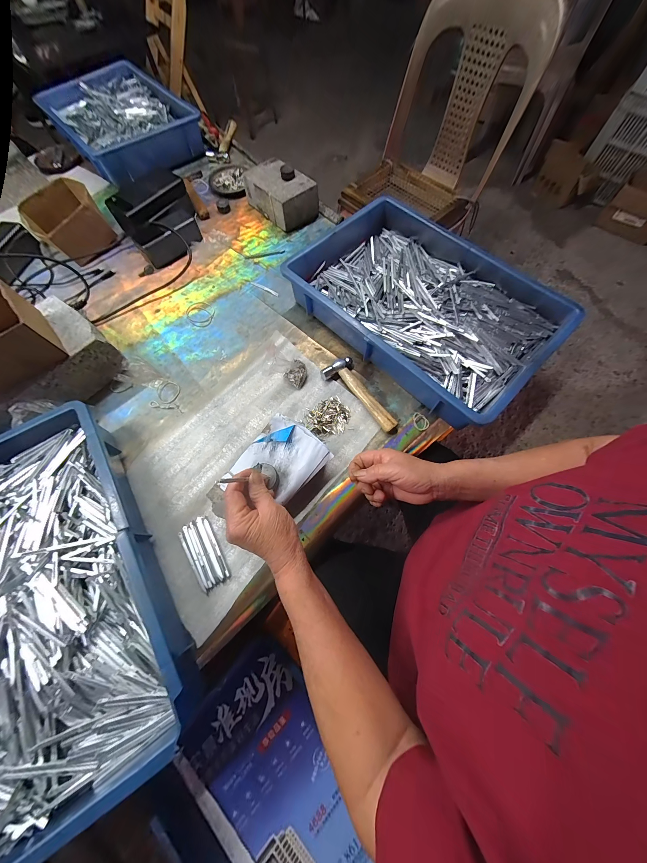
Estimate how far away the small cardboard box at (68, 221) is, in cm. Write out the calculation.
Endpoints: (42, 187), (92, 261)
Real size ≈ 19.1 cm
Apparent size = √((92 − 42)² + (261 − 187)²) = 89 px
Focal length ≈ 270 px
Distance from the camera = focal length × real size / apparent size = 270 × 19.1 / 89 = 57.9 cm
